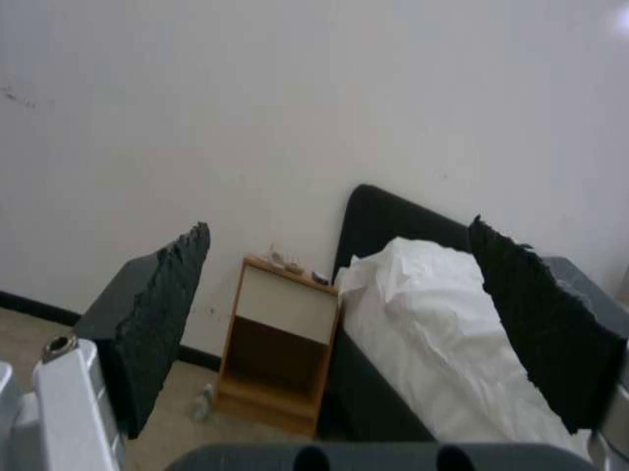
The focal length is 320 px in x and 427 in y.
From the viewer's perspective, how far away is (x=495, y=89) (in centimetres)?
167.0

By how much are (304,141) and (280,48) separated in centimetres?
33.7

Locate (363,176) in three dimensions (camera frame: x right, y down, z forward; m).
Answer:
(0.233, -0.222, 1.561)

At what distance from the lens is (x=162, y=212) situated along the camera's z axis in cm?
140.3

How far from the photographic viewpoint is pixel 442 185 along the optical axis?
5.371 ft

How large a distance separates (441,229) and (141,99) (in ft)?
4.790

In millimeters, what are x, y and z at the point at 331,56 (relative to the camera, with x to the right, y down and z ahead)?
(73, -643, 1511)

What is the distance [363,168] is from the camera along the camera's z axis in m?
1.560

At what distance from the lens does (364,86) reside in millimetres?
1545

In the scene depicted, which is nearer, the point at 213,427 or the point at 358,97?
the point at 213,427

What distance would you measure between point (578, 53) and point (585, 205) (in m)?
0.629

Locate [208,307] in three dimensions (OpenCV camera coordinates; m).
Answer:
(-0.485, 0.241, 1.430)

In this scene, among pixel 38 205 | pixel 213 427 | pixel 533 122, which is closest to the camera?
pixel 213 427

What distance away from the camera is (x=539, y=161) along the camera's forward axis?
173.2cm

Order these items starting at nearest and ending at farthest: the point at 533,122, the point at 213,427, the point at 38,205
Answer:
the point at 213,427, the point at 38,205, the point at 533,122

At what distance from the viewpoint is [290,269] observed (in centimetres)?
123.6

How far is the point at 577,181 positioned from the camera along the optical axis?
1.777m

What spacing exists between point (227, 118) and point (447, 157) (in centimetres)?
110.4

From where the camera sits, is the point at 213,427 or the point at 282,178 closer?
the point at 213,427

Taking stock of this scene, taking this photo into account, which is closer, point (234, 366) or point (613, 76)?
point (234, 366)

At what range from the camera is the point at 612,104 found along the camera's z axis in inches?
70.62

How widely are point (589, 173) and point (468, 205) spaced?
0.764 meters

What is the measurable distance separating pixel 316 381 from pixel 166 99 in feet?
3.649
